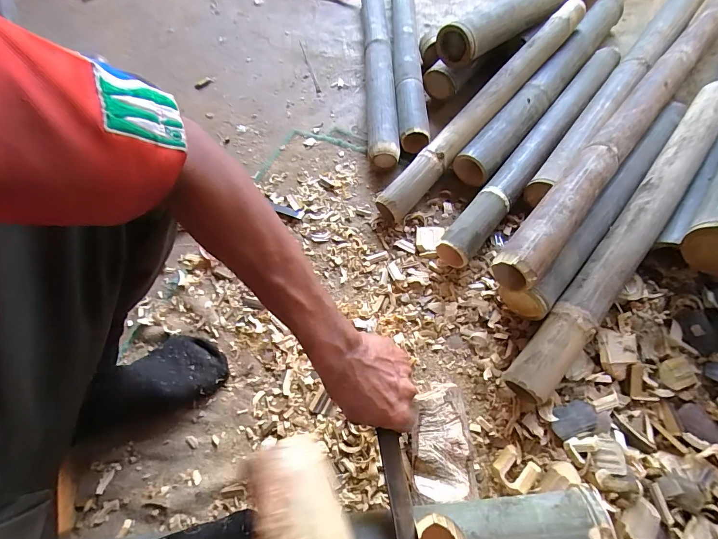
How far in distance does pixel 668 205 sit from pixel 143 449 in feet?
2.764

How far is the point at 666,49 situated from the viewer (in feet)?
2.280

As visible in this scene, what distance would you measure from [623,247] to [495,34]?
50.3 cm

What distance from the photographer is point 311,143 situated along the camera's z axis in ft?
2.525

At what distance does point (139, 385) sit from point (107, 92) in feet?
1.331

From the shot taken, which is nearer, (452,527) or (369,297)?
(452,527)

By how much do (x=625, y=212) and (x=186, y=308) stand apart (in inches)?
28.34

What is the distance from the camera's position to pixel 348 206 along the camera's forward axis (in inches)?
26.97

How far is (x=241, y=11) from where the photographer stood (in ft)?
3.364

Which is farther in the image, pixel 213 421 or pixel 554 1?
pixel 554 1

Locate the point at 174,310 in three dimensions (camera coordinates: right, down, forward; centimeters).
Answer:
(-30.7, 6.8, 61.3)

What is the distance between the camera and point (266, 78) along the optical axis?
89.8 centimetres

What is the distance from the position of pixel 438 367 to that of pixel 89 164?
47.7 centimetres

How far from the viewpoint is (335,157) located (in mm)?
745

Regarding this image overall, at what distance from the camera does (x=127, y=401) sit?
50.3 cm

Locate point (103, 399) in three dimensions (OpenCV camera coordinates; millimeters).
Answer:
(-337, 171, 491)

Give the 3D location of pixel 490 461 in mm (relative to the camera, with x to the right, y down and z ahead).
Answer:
(176, 256, 475)

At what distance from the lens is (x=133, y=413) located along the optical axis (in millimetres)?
512

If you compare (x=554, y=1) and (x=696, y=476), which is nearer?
(x=696, y=476)

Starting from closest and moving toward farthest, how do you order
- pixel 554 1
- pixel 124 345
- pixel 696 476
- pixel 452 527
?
pixel 452 527 → pixel 696 476 → pixel 124 345 → pixel 554 1

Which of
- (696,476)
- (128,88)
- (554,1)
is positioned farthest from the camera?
(554,1)

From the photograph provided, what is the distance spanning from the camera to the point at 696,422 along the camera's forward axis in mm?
467

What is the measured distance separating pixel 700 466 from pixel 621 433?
0.095 metres
